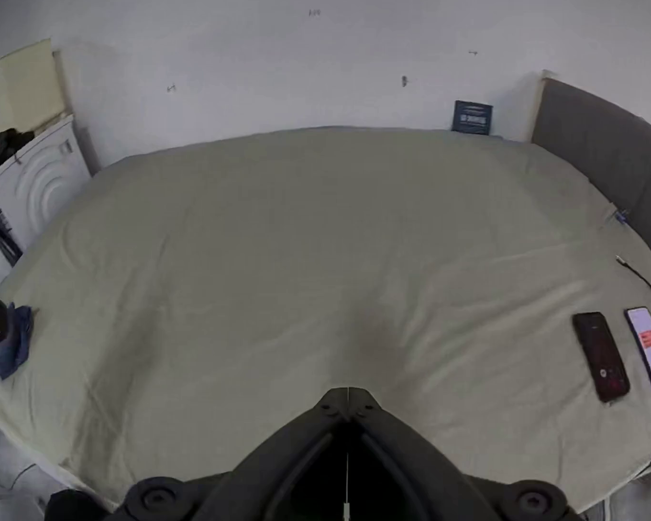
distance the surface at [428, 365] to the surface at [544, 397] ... 16.5 cm
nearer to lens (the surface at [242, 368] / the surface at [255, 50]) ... The surface at [242, 368]
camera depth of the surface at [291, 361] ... 31.6 cm
